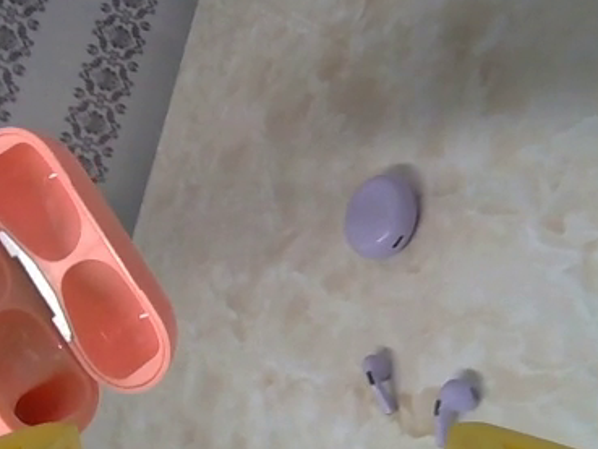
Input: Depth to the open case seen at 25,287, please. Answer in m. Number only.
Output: 0.127
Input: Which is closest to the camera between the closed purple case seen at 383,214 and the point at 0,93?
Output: closed purple case seen at 383,214
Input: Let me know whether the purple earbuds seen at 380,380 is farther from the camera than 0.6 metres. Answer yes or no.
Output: no
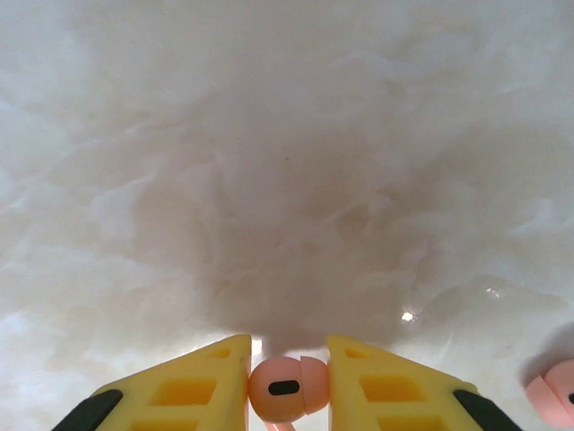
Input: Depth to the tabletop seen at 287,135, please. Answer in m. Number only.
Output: 0.088
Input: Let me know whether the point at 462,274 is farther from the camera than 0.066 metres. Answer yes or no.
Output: yes
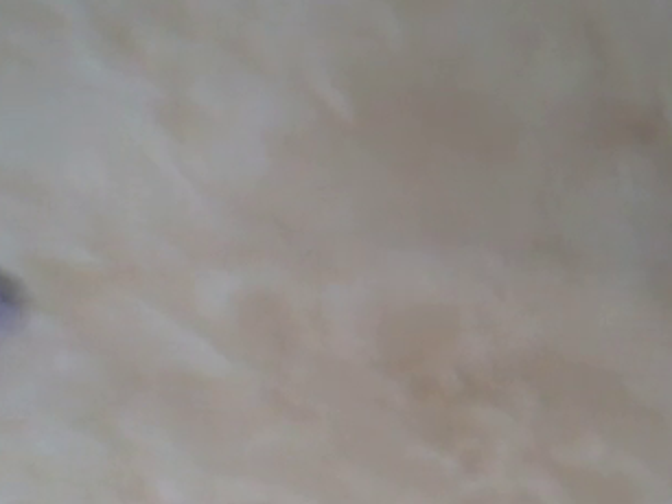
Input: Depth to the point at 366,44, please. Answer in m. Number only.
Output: 0.251
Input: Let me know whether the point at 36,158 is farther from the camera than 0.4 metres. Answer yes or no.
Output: no
